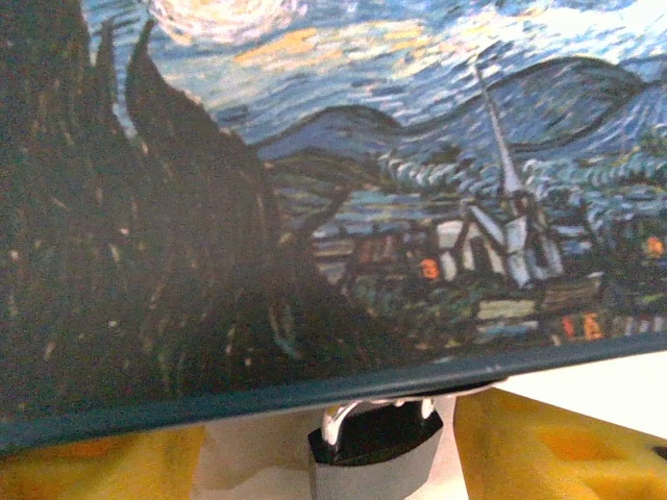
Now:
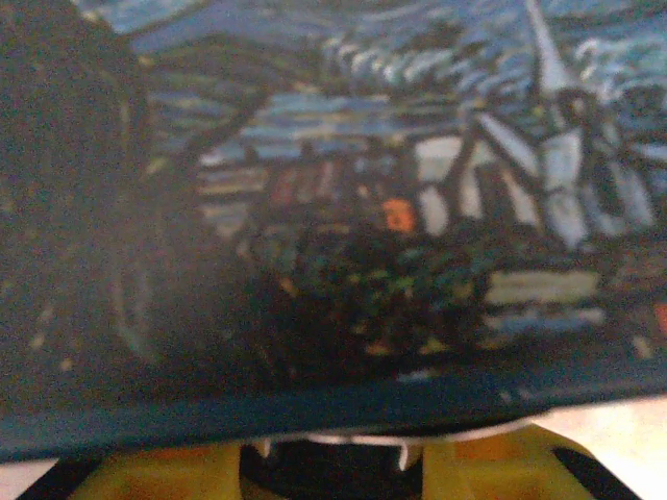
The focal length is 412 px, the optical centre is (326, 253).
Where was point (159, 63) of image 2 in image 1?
moved
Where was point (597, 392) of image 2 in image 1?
moved
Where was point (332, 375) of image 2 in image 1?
moved
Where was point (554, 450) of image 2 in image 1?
on the gripper
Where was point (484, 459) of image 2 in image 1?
on the gripper
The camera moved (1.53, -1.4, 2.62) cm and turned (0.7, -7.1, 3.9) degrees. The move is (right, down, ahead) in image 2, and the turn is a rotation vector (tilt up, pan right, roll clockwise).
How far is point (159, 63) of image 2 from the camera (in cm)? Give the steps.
In image 1: it moved, so can't triangulate
Depth ≈ 5.3 cm
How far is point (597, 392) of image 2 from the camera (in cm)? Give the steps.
In image 1: it moved, so can't triangulate
Depth ≈ 5.2 cm
